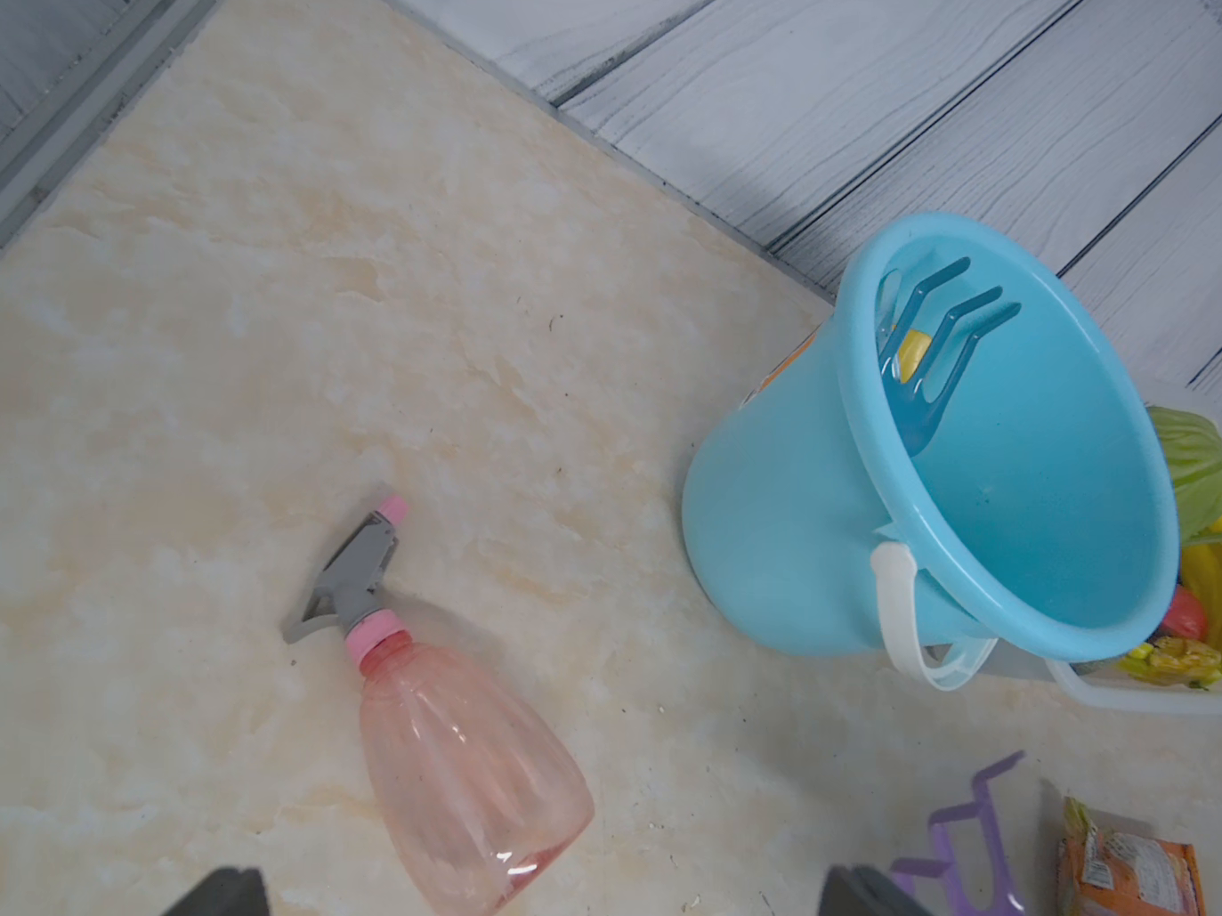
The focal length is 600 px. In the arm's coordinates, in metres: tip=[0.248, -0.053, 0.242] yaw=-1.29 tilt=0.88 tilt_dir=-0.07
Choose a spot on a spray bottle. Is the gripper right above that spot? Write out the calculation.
Spray bottle: at (465, 775)
Going straight down, the gripper lands at: (349, 803)
Gap right in the image: about 0.037 m
Gap up in the image: about 0.012 m
Image right, in the arm's axes = (cos(yaw), sin(yaw)) = (cos(-1.29), sin(-1.29)) = (0.277, -0.961)
Image up, in the arm's axes = (-sin(yaw), cos(yaw)) = (0.961, 0.277)
Move = gap right * image right + gap up * image up = 0.037 * (0.277, -0.961) + 0.012 * (0.961, 0.277) = (0.022, -0.032) m
Goal = tip + move = (0.248, -0.053) + (0.022, -0.032) = (0.270, -0.085) m
Length of the move = sqrt(0.022^2 + (-0.032)^2) = 0.039 m
Lined up (within 0.02 m)? 0.039 >= 0.02, so no
